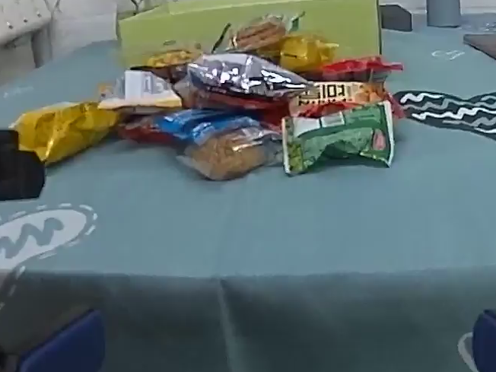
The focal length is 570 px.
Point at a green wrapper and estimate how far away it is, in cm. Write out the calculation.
Location: (354, 134)
Edge pixels: (283, 142), (392, 133)
Size in pixels = sqrt((392 - 283)**2 + (142 - 133)**2) = 109 px
True size ~ 7.4 cm
Depth = focal length * true size / size in pixels = 570 * 7.4 / 109 = 38.7 cm
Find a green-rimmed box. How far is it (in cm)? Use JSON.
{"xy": [341, 14], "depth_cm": 55.2}
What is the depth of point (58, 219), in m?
0.34
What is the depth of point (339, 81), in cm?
46.7
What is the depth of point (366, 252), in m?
0.28
